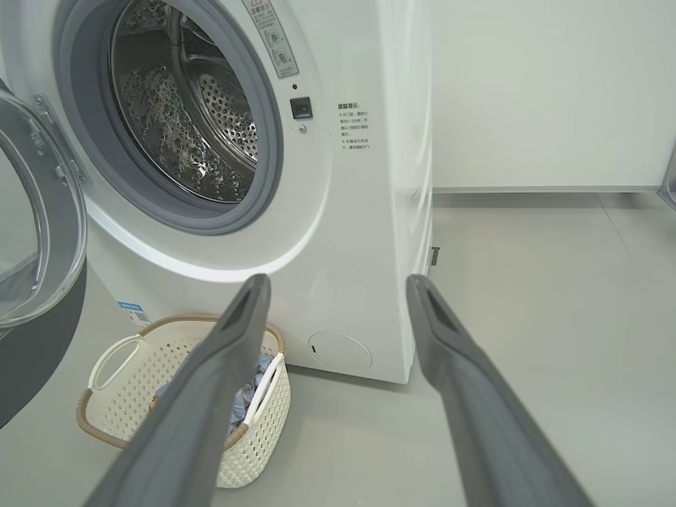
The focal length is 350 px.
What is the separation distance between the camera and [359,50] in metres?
0.29

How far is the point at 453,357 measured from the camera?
0.08m

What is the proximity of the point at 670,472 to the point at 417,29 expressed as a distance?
648 mm

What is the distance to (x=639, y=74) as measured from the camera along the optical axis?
0.73 meters

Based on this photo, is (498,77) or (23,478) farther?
(498,77)

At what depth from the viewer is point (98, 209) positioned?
535 millimetres

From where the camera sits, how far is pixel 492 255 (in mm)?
839

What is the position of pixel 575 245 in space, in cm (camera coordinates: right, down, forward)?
(55.4, -1.9, 82.7)

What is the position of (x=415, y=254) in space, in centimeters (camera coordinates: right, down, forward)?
(11.8, 0.1, 54.0)

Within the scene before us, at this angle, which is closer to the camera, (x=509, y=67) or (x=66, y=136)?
(x=66, y=136)

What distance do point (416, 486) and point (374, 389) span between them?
0.15 meters

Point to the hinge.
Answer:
[59, 151]

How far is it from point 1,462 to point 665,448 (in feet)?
3.38

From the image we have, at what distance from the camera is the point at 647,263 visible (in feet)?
2.45

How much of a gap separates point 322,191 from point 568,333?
532mm

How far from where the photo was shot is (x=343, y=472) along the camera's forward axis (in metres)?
0.48

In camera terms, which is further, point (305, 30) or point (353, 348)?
point (353, 348)

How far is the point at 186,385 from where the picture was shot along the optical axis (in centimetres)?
6.6
